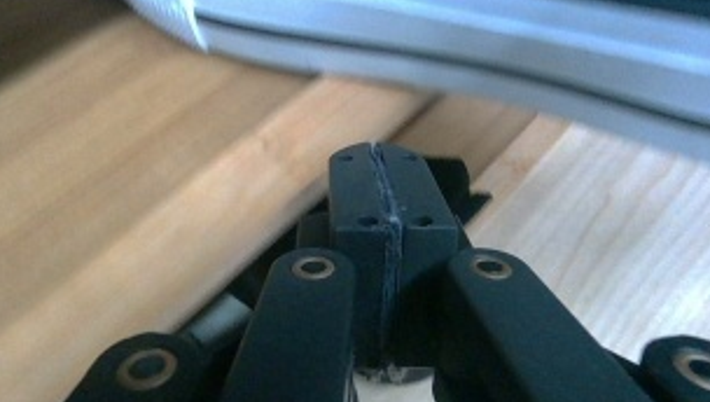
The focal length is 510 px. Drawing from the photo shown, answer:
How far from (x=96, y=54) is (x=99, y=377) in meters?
0.114

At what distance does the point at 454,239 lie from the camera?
7.9 cm

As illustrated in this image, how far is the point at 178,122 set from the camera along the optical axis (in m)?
0.125

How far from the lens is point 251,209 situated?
0.110 metres

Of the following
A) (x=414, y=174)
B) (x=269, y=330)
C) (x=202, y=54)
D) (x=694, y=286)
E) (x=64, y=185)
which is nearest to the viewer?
(x=269, y=330)

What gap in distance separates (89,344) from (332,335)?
61mm

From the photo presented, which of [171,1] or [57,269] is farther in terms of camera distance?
[171,1]

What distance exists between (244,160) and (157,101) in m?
0.033

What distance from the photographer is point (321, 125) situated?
0.125 metres

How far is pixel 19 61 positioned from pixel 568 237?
28.8cm

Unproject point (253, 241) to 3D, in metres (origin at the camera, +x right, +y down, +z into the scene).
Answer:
(-0.022, 0.009, 0.108)

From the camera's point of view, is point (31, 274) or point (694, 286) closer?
point (31, 274)

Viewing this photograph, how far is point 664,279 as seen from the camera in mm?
295

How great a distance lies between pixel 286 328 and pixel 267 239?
51 mm

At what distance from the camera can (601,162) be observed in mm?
337

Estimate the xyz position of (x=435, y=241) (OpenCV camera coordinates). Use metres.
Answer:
(0.012, 0.006, 0.079)

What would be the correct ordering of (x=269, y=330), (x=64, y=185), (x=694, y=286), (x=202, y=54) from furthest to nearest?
(x=694, y=286) > (x=202, y=54) > (x=64, y=185) > (x=269, y=330)

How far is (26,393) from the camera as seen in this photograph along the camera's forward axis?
9.1 cm

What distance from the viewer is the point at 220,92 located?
13.1 centimetres

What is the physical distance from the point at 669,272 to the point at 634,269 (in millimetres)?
19

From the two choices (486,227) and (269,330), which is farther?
(486,227)

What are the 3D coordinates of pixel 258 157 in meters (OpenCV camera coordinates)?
(-0.023, -0.010, 0.119)

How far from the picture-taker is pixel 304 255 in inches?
2.96
